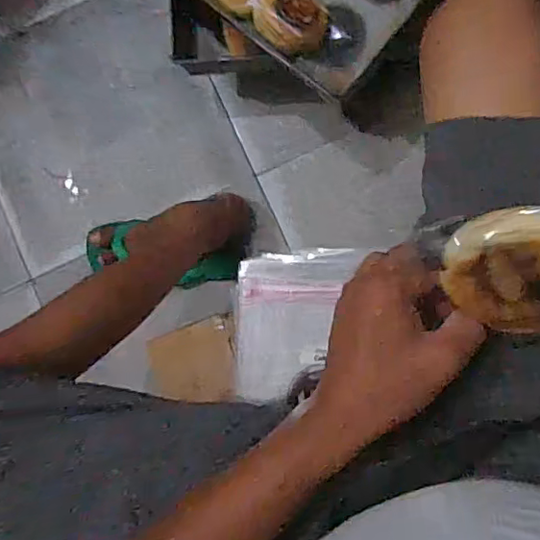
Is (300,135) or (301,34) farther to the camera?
(300,135)

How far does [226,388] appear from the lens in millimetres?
532

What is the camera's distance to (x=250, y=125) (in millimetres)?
941

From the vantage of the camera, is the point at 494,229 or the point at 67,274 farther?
the point at 67,274

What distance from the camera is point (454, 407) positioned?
0.361 metres

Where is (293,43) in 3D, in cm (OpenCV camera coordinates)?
(3.4, -30.7, 73.0)

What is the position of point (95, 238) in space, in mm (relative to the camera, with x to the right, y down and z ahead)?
(-253, -53, 914)

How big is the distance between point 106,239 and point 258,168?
258 mm

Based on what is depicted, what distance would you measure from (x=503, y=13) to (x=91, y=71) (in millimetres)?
792

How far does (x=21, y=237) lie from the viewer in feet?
3.379

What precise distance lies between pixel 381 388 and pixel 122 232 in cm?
66.3

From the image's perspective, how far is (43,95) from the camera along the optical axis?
1.009 metres

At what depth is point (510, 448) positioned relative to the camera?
351 millimetres

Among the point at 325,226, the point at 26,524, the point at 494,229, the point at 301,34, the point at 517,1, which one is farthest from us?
the point at 325,226

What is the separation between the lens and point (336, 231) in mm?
896

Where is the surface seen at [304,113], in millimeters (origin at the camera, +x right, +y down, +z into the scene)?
(61, -265, 916)

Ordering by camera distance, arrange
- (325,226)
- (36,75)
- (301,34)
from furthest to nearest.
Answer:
(36,75), (325,226), (301,34)

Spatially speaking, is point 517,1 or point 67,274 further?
point 67,274

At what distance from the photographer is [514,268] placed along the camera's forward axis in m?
0.303

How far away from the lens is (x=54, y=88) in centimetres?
100.9

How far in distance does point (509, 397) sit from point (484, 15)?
28.3cm

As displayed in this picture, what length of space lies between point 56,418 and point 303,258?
26.0cm

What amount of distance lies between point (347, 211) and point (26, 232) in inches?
21.15
